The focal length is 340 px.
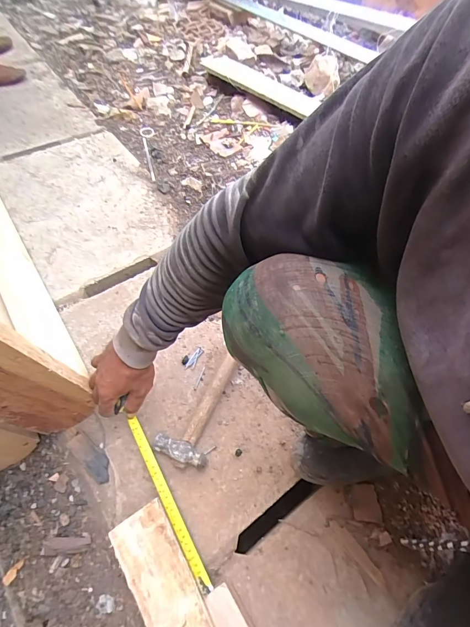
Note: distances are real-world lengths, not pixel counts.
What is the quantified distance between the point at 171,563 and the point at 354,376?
391mm

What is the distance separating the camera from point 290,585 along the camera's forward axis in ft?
1.71

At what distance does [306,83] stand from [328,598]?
5.170 feet

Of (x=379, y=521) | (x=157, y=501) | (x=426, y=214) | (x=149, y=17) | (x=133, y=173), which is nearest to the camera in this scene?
(x=426, y=214)

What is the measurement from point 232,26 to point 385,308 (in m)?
1.83

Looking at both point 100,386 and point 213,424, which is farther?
point 213,424

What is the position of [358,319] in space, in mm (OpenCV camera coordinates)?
(103, 5, 282)

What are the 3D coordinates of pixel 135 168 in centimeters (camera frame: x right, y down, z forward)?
(-30.2, -44.4, 103.0)

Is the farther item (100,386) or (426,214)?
(100,386)

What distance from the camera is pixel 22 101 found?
1.17m

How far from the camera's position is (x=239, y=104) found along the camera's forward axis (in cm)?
123.1

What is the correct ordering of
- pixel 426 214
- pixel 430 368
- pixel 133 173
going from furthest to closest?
pixel 133 173 → pixel 430 368 → pixel 426 214

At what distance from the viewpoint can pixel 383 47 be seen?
3.986 feet

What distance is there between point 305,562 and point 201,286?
47.2cm

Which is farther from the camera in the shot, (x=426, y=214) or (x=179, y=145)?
(x=179, y=145)

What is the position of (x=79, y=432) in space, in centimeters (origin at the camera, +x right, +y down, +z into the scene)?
(-28.2, 21.6, 61.1)

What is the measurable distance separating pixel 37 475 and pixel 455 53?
2.460ft

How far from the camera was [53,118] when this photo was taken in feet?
3.70

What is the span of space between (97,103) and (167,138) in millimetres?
317

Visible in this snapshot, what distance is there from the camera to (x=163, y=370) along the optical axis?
695mm

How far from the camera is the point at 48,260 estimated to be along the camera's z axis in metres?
0.82

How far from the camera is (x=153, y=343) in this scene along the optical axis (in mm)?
484

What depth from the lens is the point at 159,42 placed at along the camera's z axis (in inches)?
55.54
